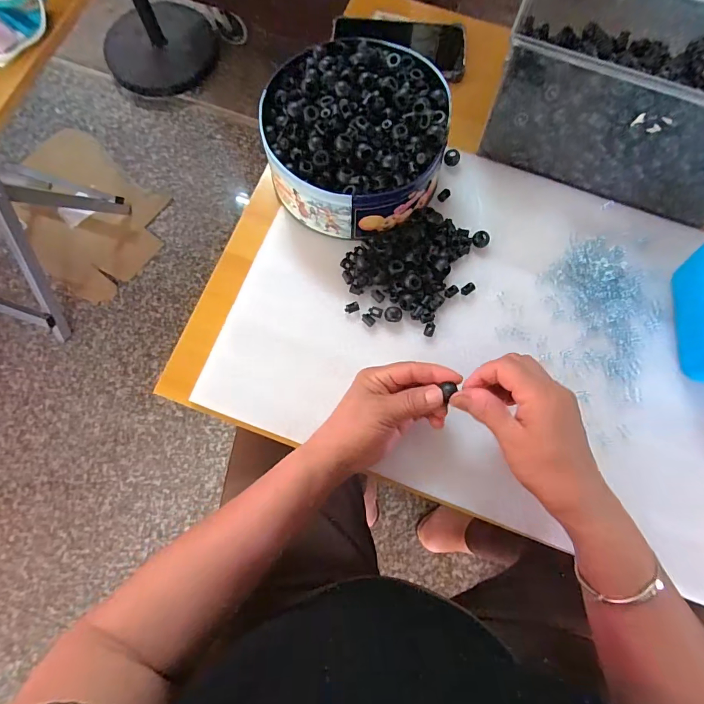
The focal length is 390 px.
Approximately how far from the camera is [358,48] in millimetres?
399

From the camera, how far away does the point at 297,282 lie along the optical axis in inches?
15.99

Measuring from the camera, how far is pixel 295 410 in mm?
381

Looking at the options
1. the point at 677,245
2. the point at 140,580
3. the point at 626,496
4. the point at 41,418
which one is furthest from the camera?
the point at 41,418

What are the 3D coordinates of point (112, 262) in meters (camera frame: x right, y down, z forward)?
(-0.580, -0.217, 0.944)

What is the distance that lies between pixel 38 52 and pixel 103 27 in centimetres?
67.7

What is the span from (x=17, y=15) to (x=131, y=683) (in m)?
0.75

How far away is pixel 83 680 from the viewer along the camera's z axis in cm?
25.6

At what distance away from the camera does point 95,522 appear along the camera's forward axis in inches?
32.58

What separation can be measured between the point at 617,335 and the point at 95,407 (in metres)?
1.00

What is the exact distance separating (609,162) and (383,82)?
244mm

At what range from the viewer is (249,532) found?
0.31m

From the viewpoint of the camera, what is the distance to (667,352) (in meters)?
0.40

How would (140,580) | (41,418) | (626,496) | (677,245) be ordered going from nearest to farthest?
(140,580) → (626,496) → (677,245) → (41,418)

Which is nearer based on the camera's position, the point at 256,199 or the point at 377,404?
the point at 377,404

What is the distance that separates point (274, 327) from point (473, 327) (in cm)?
20.4

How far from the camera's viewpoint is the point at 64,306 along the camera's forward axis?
0.94 metres

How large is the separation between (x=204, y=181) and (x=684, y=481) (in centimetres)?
110.0

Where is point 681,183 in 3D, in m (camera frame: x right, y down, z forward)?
(0.337, -0.172, 0.398)

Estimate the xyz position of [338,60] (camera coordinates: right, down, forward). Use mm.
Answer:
(-13, -291, 388)

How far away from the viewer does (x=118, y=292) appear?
0.95m

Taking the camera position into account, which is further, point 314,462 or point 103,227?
point 103,227
